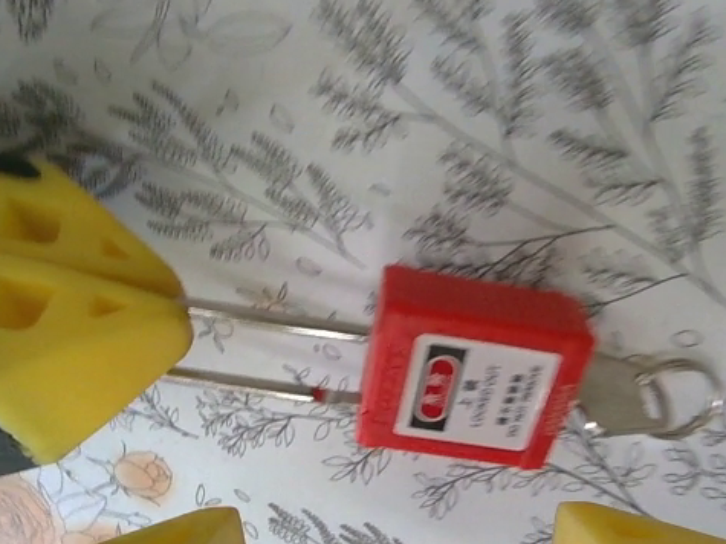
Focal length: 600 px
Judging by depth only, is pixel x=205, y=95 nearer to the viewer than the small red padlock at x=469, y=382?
nope
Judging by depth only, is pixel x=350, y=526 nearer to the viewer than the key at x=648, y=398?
nope
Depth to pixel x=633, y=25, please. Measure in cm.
Roughly 12.7cm.
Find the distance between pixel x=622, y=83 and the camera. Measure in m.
Looks like 0.130m.
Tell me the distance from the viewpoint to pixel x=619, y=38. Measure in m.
Around 0.128m.
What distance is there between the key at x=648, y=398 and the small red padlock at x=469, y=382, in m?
Somewhere around 0.053m.
